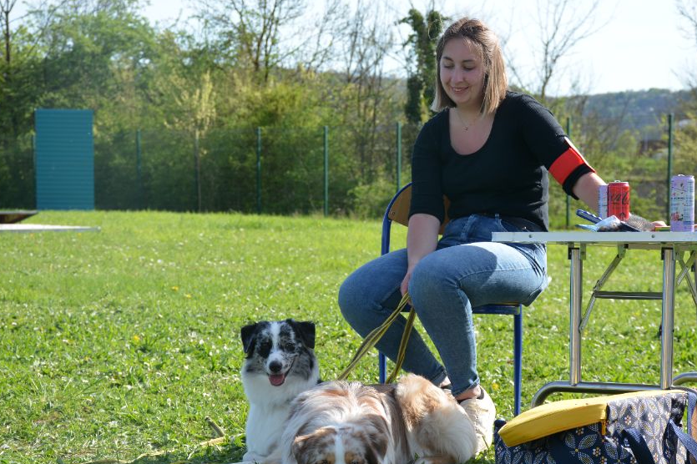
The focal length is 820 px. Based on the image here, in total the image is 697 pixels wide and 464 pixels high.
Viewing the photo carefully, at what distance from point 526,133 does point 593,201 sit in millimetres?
471

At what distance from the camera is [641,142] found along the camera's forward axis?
19.9 meters

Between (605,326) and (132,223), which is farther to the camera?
(132,223)

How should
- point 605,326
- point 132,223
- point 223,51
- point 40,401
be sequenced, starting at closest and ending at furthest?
point 40,401, point 605,326, point 132,223, point 223,51

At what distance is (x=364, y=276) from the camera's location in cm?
396

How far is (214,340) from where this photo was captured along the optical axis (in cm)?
602

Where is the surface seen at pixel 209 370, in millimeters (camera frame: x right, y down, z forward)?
(-893, 891, 5298)

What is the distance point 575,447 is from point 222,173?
67.3ft

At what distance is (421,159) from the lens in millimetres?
4070

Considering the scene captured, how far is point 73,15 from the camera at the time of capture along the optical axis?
3463 cm

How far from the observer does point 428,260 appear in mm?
3547

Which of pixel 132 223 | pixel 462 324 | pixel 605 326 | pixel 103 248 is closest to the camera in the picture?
pixel 462 324

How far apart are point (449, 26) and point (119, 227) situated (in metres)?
13.6

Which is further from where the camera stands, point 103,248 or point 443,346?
point 103,248

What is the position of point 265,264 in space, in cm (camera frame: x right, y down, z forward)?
(-108, 42, 1072)

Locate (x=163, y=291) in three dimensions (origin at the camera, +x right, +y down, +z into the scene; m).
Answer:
(-1.85, 0.60, 8.26)

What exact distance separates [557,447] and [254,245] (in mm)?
10712

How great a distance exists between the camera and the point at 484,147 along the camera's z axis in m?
3.88

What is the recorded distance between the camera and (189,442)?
156 inches

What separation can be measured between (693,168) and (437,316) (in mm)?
15368

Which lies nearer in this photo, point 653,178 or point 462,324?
point 462,324

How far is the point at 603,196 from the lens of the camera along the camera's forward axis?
3.28m

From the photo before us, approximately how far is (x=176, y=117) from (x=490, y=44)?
22.6 meters
